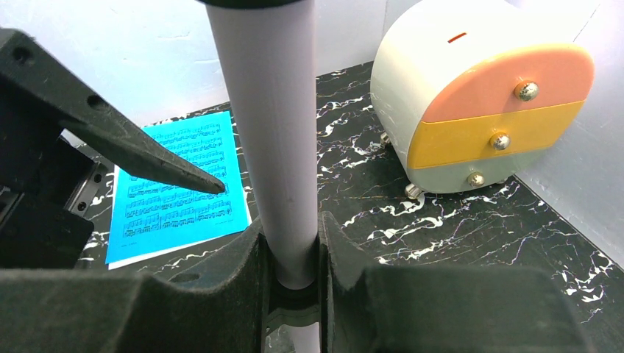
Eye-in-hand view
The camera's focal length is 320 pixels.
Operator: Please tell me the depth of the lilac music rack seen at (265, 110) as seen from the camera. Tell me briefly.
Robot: About 6.6cm from the camera.
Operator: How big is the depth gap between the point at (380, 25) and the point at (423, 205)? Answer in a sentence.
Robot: My estimate is 24.9cm.
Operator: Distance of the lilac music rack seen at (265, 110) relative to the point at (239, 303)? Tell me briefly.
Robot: Just about 4.6cm.
